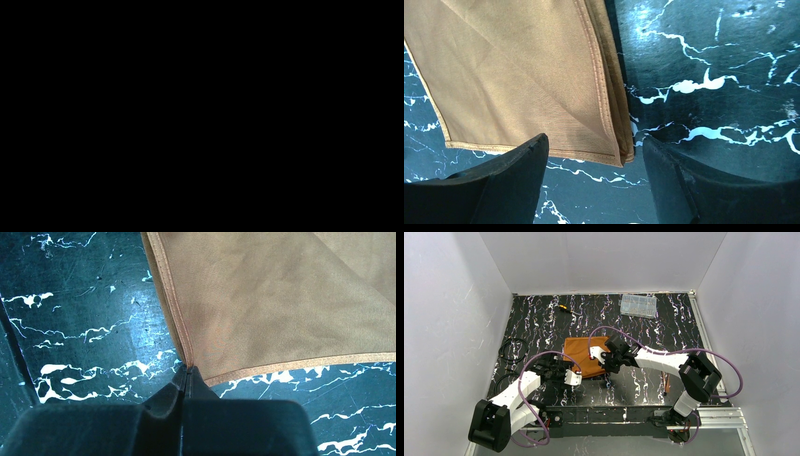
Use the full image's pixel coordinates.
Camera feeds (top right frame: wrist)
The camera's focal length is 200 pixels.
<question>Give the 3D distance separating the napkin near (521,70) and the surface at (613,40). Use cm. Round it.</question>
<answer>9 cm</answer>
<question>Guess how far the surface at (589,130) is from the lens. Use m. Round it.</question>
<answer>0.16 m</answer>
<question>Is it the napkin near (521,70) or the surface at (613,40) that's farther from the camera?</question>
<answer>the napkin near (521,70)</answer>
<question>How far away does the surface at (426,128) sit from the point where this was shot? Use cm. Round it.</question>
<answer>27 cm</answer>
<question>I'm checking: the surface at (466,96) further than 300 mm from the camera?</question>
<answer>no</answer>
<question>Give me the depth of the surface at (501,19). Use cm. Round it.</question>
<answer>16 cm</answer>
